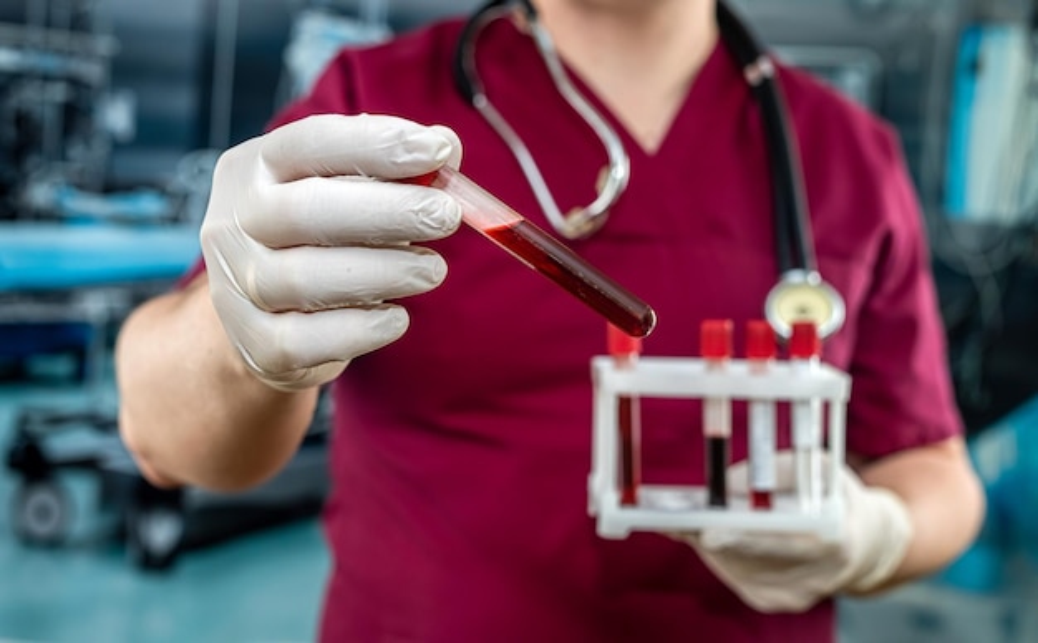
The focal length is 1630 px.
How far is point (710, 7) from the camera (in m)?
1.020
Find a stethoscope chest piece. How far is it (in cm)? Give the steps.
Pixel: (805, 304)
Edge pixels: (766, 299), (846, 310)
Size in the image = sqrt((846 - 766)^2 + (310 - 299)^2) = 81 px
Real size ≈ 4.3 cm
Depth = focal length * real size / size in the image = 1630 * 4.3 / 81 = 86.5 cm
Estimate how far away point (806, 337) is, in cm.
79.1
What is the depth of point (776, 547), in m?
0.816
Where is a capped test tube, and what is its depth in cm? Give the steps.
Pixel: (761, 416)
Edge pixels: (760, 320), (763, 507)
Size in the image = sqrt((763 - 760)^2 + (507 - 320)^2) = 187 px
Real size ≈ 9.0 cm
Depth = focal length * real size / size in the image = 1630 * 9.0 / 187 = 78.4 cm
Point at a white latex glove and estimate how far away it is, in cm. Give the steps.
Pixel: (324, 241)
Edge pixels: (244, 360), (403, 121)
Size in the image = sqrt((403 - 244)^2 + (360 - 121)^2) = 287 px
Real size ≈ 11.5 cm
Depth = focal length * real size / size in the image = 1630 * 11.5 / 287 = 65.3 cm
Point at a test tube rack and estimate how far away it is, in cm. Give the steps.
Pixel: (695, 496)
Edge pixels: (592, 449), (844, 439)
Size in the image = sqrt((844 - 592)^2 + (449 - 439)^2) = 252 px
Real size ≈ 12.0 cm
Depth = focal length * real size / size in the image = 1630 * 12.0 / 252 = 77.6 cm
